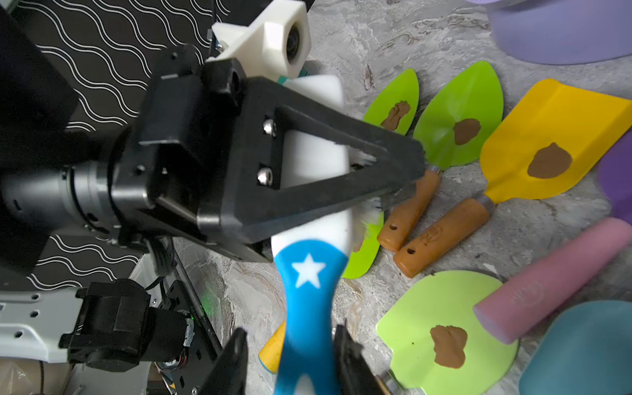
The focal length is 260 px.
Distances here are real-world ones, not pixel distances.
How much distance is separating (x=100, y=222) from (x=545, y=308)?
0.251 metres

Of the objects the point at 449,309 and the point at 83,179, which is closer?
the point at 83,179

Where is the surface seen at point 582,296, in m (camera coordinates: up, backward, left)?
(-0.060, -0.186, -0.171)

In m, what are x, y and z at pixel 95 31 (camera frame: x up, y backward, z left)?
(0.272, -0.406, 0.385)

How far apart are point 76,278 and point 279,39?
656mm

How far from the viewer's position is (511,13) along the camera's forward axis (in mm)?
223

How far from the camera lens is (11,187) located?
112 mm

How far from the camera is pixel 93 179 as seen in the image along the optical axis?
0.103 m

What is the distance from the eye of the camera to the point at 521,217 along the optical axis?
0.222 metres

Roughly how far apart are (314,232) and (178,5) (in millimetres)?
598

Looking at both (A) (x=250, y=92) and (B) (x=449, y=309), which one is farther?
(B) (x=449, y=309)

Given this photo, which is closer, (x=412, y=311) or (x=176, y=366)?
(x=412, y=311)

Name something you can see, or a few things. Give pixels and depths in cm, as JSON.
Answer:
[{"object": "blue-and-white brush", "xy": [309, 274], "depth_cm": 9.0}]

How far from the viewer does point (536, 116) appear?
0.232 m

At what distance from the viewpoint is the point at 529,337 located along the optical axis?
19.1cm

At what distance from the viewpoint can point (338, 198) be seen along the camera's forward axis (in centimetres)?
9.5

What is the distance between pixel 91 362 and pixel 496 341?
1.275 ft

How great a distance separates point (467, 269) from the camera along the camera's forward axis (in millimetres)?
226
